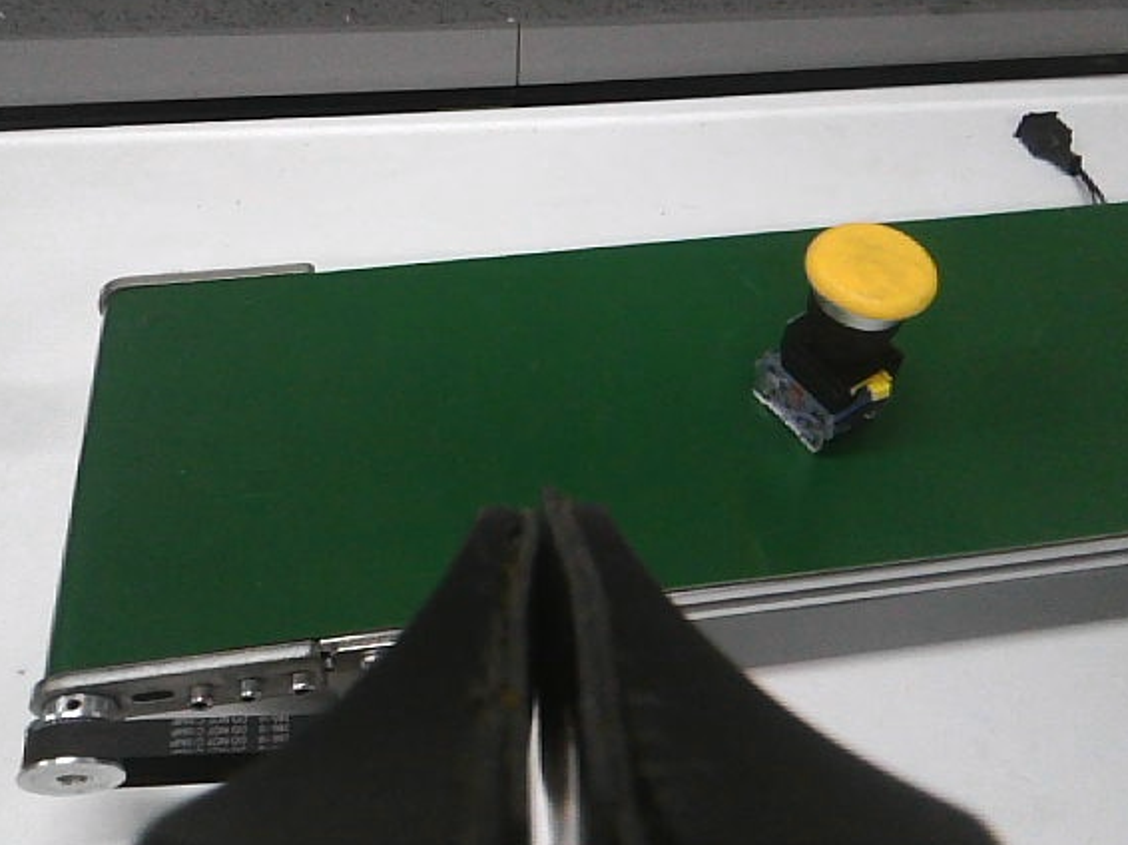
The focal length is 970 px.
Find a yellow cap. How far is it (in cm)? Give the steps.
Position in the image: (871, 270)
Endpoints: (806, 272), (937, 272)
Apparent size = 937 - 806 = 131 px
Physical size ≈ 3.7 cm
Depth = focal length * physical size / apparent size = 970 * 3.7 / 131 = 27.4 cm
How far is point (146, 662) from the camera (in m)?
0.283
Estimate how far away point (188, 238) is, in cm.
48.5
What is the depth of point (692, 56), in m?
0.554
